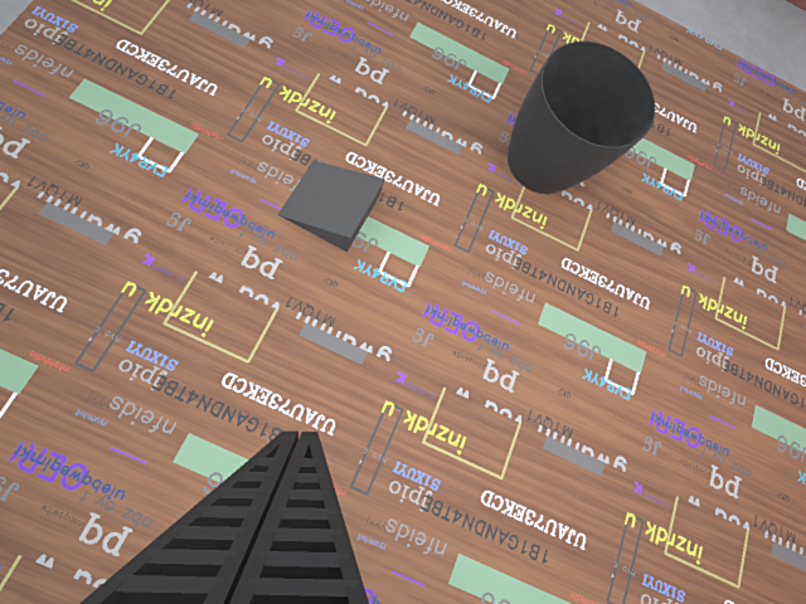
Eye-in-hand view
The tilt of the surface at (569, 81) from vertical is 6 deg.
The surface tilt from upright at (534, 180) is 14 deg.
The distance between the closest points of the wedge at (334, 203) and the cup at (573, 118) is 114 millimetres.
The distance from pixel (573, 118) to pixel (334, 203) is 230 millimetres.
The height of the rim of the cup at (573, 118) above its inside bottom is 92 millimetres.
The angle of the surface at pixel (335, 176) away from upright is 65 deg.
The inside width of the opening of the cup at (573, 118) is 90 millimetres.
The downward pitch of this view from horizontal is 71 deg.
